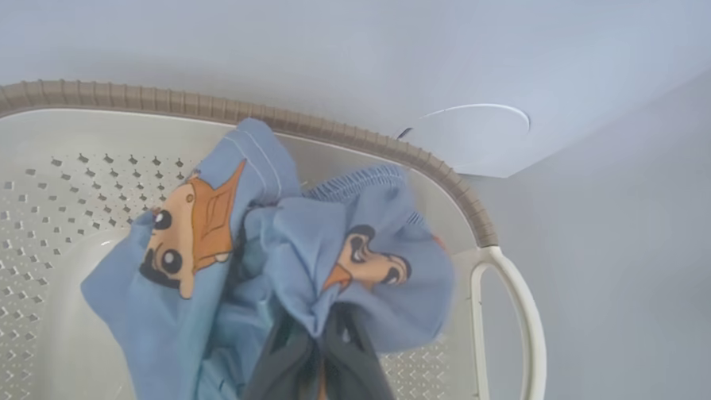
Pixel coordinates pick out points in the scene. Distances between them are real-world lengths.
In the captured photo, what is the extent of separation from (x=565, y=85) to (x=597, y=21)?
6.0 cm

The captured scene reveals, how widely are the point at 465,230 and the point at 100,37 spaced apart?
220 mm

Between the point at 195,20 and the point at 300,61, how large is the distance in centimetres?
5.7

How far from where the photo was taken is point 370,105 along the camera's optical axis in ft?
0.86

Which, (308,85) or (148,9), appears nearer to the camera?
(148,9)

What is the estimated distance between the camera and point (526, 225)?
0.44 meters

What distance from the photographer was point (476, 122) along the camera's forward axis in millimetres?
299

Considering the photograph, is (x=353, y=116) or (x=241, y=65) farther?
(x=353, y=116)

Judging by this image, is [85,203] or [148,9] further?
[85,203]

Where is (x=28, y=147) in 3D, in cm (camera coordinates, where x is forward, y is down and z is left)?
(17.7, -2.6, 15.8)

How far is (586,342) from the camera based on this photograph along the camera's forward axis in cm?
41.2

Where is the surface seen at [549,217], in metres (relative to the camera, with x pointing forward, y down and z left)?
(0.452, 0.021, -0.216)

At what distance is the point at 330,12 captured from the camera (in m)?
0.18

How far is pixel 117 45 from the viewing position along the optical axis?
18.5cm

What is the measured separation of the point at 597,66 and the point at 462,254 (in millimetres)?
138

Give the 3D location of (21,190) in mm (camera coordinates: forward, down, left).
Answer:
(186, -5, 171)

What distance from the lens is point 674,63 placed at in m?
0.25

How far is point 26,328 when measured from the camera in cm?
20.2

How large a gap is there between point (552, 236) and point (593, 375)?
0.486 feet

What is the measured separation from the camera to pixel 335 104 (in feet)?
0.84

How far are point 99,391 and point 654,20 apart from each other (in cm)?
36.9
